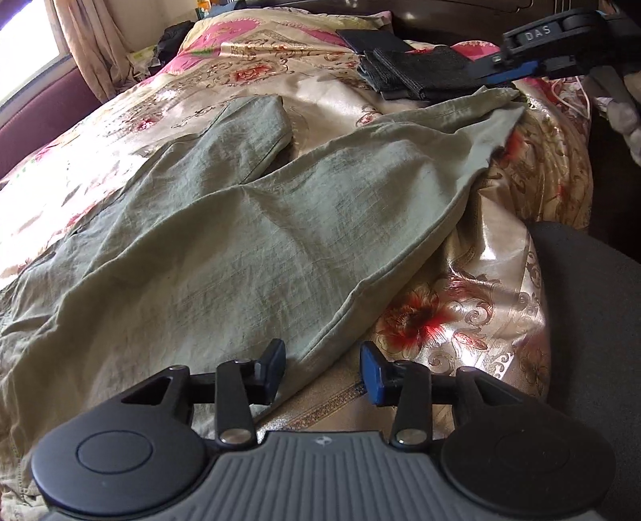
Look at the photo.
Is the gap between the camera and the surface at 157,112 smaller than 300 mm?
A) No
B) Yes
A
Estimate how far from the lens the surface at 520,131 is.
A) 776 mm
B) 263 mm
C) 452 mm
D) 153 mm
B
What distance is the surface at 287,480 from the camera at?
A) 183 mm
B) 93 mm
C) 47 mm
C
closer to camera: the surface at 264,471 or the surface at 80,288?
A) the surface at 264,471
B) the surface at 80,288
A
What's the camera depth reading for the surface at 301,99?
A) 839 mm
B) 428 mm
B
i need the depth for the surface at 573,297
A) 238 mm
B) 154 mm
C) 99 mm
B
